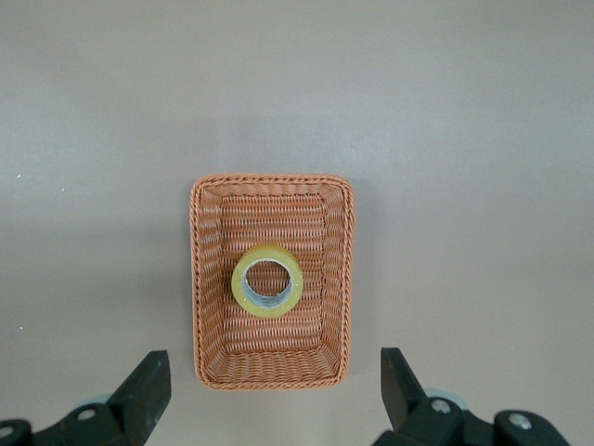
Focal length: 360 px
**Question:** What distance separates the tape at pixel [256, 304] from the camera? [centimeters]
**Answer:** 58 cm

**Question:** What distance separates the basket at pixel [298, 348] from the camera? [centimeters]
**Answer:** 63 cm

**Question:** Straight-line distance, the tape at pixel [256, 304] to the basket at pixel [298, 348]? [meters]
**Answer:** 0.12 m

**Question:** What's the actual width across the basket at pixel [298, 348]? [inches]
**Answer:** 10 in

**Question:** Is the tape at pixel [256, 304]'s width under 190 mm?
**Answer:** yes

